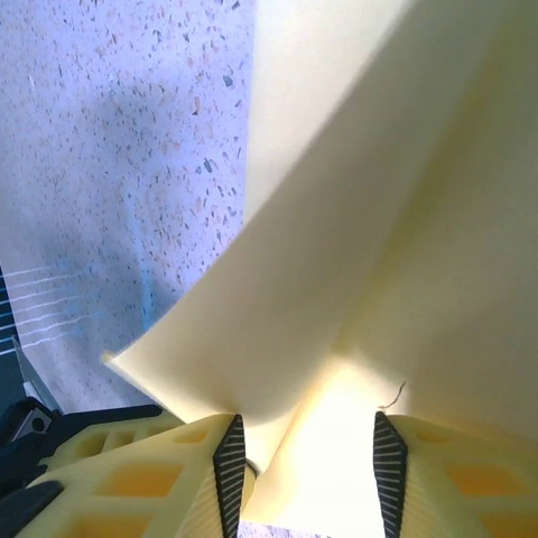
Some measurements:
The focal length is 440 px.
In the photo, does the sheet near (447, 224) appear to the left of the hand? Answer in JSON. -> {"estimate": false}
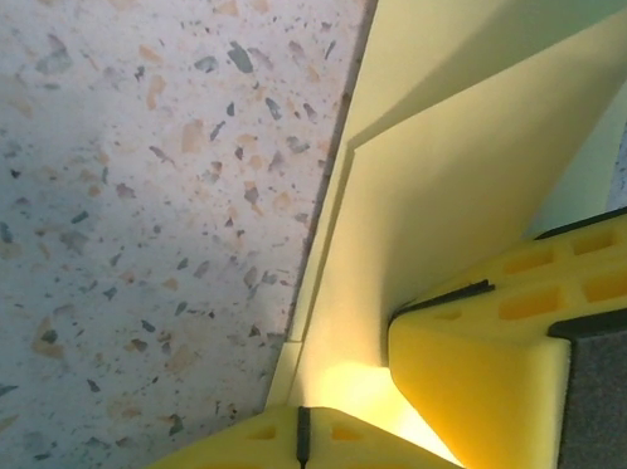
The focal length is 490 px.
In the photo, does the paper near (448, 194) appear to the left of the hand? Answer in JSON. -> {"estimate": false}
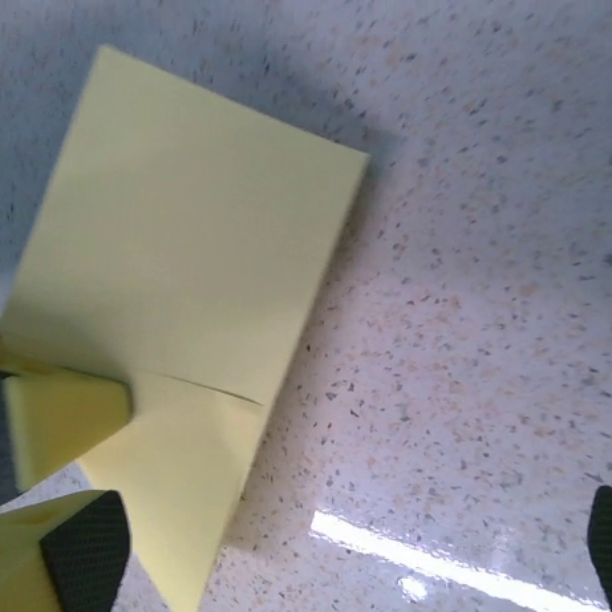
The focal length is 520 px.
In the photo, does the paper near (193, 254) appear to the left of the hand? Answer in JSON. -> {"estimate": true}
